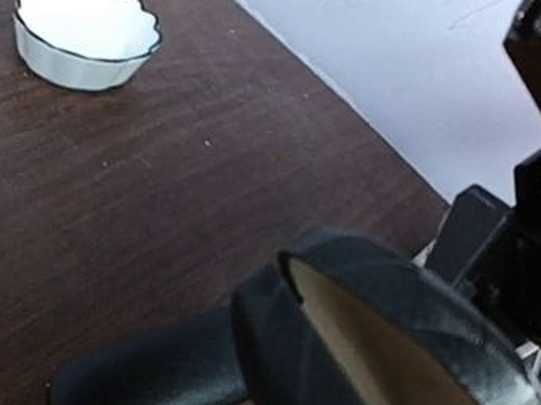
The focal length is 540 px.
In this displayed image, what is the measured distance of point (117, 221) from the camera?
15.23 inches

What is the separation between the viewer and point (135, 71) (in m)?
0.481

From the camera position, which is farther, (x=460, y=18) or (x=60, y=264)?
(x=460, y=18)

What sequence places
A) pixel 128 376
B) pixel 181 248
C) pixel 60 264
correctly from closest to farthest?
pixel 128 376 < pixel 60 264 < pixel 181 248

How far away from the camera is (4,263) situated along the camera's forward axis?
1.052ft

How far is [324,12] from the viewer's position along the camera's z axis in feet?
2.349

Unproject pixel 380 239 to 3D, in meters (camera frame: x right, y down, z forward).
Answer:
(0.108, 0.036, 0.521)

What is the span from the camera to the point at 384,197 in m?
0.573

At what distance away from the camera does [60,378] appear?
26.2 centimetres

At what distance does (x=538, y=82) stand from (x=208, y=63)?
526 mm

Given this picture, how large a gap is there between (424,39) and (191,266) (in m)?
0.441

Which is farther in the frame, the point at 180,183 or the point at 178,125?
the point at 178,125

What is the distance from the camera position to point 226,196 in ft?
1.501

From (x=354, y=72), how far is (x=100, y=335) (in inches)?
20.52

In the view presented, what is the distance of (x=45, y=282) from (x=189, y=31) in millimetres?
379

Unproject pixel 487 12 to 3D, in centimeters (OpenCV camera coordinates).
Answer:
(25.2, -24.0, 59.4)

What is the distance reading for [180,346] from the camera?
30.4cm

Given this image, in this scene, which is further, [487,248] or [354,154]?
[354,154]

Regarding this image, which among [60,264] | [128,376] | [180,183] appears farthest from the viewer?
[180,183]

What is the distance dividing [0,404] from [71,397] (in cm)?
4.8

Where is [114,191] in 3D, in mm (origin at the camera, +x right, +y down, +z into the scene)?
(-119, -11, 403)

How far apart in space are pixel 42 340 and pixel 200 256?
0.139 m

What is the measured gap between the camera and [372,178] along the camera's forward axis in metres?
0.588
